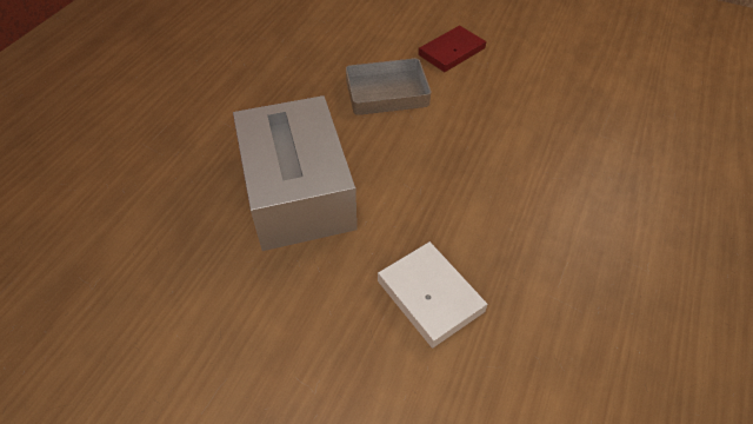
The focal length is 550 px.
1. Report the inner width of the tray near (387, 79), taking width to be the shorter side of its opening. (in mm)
about 73 mm
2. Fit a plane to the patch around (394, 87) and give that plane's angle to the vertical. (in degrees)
about 90°
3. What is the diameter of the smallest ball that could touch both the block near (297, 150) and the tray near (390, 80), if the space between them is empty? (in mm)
about 56 mm
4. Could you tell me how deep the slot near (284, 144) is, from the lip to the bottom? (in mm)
about 17 mm
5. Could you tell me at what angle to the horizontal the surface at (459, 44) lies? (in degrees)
about 0°
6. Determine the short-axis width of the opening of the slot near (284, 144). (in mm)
about 20 mm
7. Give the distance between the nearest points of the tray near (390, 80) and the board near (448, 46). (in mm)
about 26 mm
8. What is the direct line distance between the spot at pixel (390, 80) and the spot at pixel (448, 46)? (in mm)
about 104 mm
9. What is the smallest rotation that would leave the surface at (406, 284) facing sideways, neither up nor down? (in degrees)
about 90°
